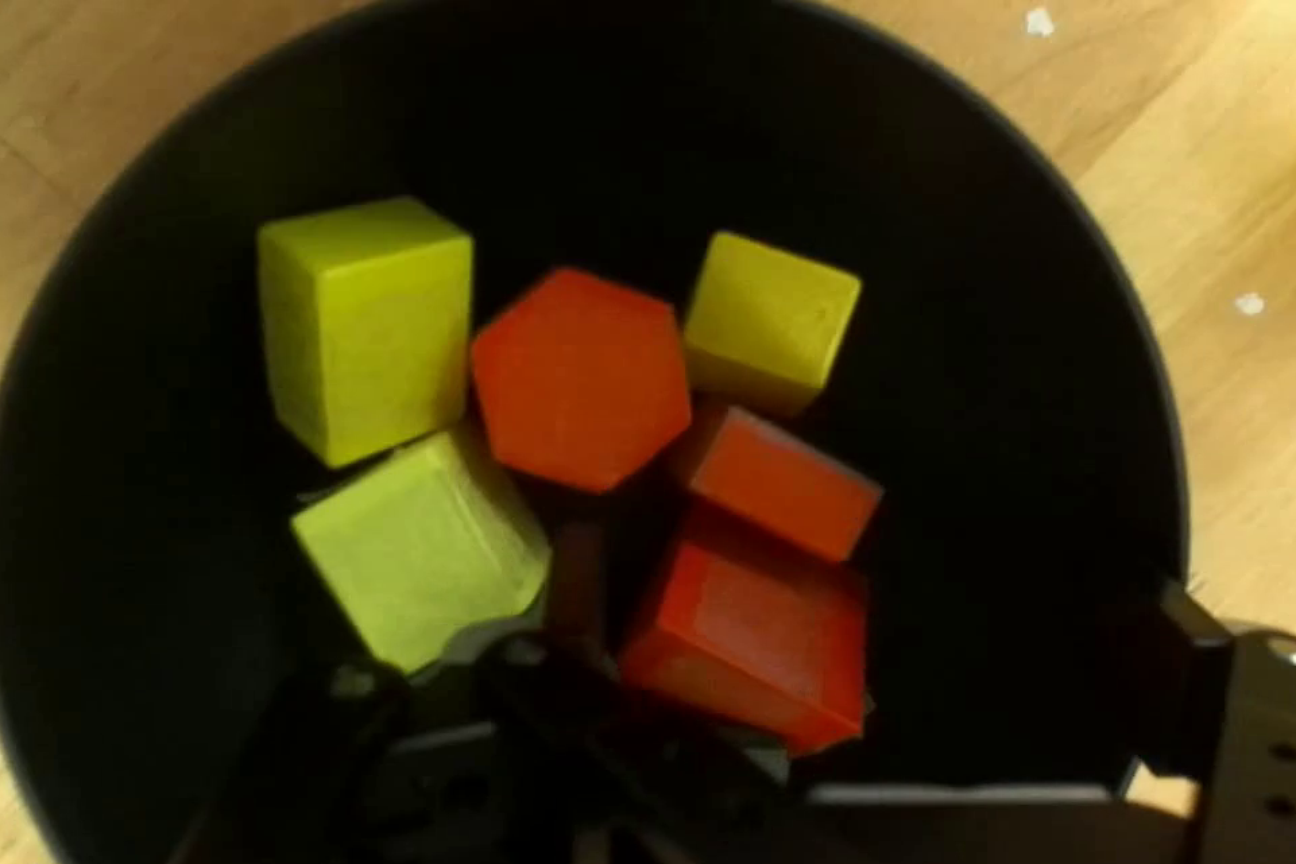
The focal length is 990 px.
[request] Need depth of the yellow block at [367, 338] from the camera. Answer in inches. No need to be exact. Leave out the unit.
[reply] 6
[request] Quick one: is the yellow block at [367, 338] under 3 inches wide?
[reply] Yes.
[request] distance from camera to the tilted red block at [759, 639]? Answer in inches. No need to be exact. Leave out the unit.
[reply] 7
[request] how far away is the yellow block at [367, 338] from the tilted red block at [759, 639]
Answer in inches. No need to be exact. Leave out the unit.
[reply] 3
